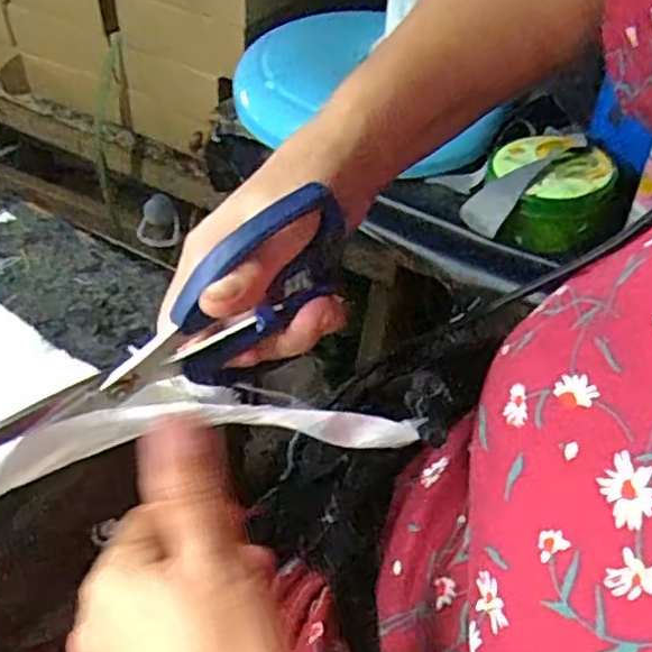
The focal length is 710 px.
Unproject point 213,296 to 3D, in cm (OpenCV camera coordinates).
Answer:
(-4.0, -1.0, 24.4)

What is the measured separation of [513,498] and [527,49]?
210mm

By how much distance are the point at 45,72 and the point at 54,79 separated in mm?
21

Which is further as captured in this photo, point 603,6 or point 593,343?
point 603,6

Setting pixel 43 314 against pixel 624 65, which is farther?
pixel 43 314

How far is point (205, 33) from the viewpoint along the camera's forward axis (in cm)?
89.9

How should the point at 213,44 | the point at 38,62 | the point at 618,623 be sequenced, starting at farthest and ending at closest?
the point at 38,62, the point at 213,44, the point at 618,623

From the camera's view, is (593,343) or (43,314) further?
(43,314)

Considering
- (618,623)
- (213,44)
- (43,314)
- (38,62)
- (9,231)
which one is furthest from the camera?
(38,62)

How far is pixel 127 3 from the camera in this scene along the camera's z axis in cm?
89.3

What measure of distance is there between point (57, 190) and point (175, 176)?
471 mm

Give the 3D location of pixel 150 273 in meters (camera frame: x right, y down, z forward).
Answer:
(-0.112, -0.034, 0.443)

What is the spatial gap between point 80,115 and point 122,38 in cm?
29.1

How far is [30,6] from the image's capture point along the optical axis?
3.520 ft

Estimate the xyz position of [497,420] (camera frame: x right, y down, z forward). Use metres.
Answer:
(0.067, 0.037, 0.283)

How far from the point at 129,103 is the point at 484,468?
0.915 meters

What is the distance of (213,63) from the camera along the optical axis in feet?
3.069

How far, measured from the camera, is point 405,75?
0.315 m

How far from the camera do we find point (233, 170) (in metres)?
0.777

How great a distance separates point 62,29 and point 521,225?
79.9cm

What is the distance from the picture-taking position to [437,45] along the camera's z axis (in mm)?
323

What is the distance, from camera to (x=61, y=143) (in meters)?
1.238

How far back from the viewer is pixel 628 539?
21.5 centimetres
